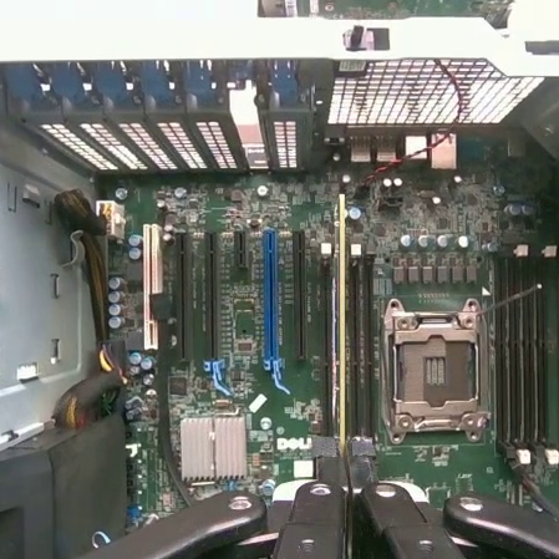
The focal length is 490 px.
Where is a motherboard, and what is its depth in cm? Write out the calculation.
Pixel: (278, 341)
Endpoints: (127, 345), (557, 317)
Size in the image = √((557 − 127)² + (345 − 317)²) = 431 px
Actual size ≈ 30.8 cm
Distance = focal length × actual size ÷ size in the image = 490 × 30.8 ÷ 431 = 35.0 cm
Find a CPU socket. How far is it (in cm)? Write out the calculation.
Pixel: (435, 351)
Endpoints: (434, 313), (436, 431)
Size in the image = √((436 − 434)² + (431 − 313)²) = 118 px
Actual size ≈ 8.3 cm
Distance = focal length × actual size ÷ size in the image = 490 × 8.3 ÷ 118 = 34.5 cm
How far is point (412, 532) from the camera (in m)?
0.09
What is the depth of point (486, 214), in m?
0.35
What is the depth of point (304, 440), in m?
0.35
